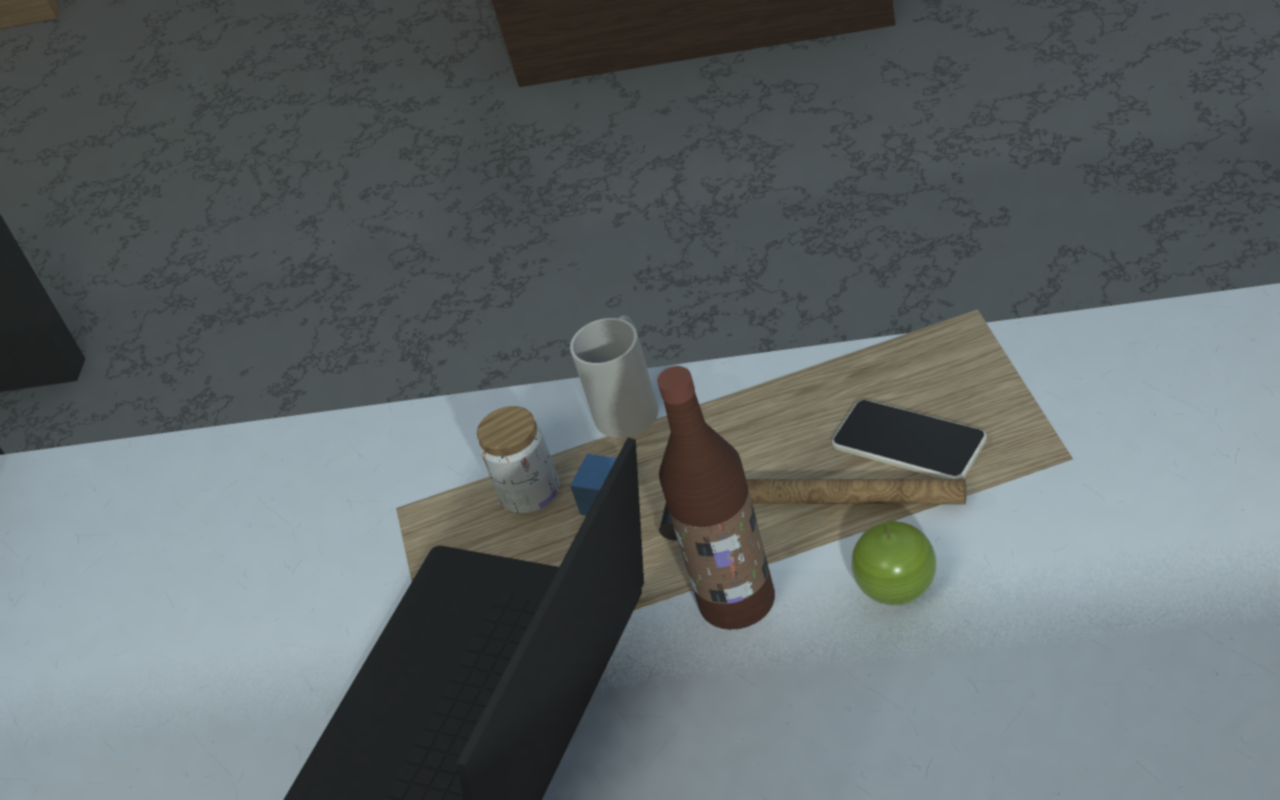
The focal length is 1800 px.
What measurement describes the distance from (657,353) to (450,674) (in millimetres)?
1292

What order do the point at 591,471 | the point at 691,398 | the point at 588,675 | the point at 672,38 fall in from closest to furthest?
the point at 691,398, the point at 588,675, the point at 591,471, the point at 672,38

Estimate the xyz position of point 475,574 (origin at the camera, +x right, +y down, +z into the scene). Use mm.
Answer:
(-167, 177, 1829)

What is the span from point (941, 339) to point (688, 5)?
1.702 meters

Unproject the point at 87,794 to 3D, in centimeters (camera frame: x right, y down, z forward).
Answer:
(-53.8, 38.4, 175.1)

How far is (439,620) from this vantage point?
5.889 ft

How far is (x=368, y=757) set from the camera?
1.692m

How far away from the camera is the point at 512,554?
73.00 inches

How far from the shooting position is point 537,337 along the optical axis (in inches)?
120.65

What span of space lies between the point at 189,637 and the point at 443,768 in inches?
14.44

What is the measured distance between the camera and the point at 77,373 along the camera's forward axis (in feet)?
10.677

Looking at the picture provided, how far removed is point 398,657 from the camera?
1.772 m

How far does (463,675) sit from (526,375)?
130.1 cm

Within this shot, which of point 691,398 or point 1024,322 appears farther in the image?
point 1024,322

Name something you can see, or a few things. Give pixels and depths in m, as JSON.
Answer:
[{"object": "jar", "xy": [517, 459], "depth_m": 1.831}, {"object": "laptop", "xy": [466, 656], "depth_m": 1.753}]

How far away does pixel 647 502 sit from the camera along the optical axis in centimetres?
186.5

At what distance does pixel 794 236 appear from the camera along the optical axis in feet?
10.195

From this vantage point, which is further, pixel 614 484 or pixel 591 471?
pixel 591 471
